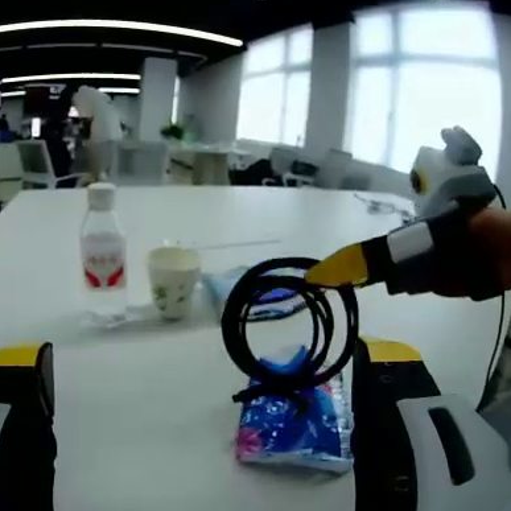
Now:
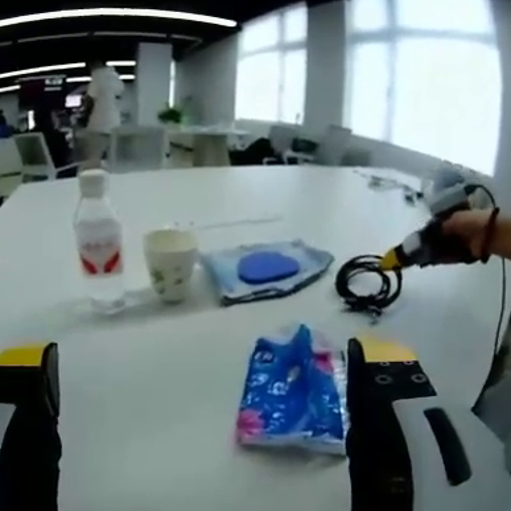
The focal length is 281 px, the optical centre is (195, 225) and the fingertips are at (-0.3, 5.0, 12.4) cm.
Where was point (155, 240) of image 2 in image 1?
[158, 257]
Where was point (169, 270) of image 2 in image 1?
[172, 287]
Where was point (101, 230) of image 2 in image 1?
[106, 244]
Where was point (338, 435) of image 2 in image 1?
[336, 453]
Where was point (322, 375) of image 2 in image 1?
[321, 395]
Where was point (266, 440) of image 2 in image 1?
[265, 457]
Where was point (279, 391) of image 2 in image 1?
[278, 410]
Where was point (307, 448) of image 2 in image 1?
[306, 465]
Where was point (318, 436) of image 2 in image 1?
[317, 454]
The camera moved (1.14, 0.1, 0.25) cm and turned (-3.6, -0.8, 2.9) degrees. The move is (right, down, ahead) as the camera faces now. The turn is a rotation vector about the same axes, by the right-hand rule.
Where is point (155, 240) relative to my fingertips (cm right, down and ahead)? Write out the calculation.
Match in image 1: (158, 257)
Lens distortion: small
Corrected for the turn = (158, 257) rotated by (3.6, 0.8, -2.9) degrees = (163, 241)
Parallax in x = 163 - 155 = 8 px, too small to triangulate
Estimated depth ≈ 36.9 cm
Right of the camera = (x - centre x) · depth / focal length = (155 - 195) · 36.9 / 281 = -5.3 cm
Down from the camera = (y - centre y) · depth / focal length = (240 - 225) · 36.9 / 281 = 2.0 cm
From the fingertips = (right, down, depth) - fingertips = (-5.3, 2.0, 36.9) - (-0.3, 5.0, 12.4) = (-5.0, -3.0, 24.5) cm
Between the fingers? no
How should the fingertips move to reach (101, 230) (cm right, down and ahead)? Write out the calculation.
Match in image 1: (106, 244)
Lens distortion: too large to triangulate
Estimated depth ≈ 29.4 cm
Right of the camera ≈ -10.3 cm
Down from the camera ≈ 0.5 cm
From the fingertips = (right, down, depth) - fingertips = (-10.3, 0.5, 29.4) - (-0.3, 5.0, 12.4) = (-10.0, -4.5, 17.0) cm
Between the fingers? no
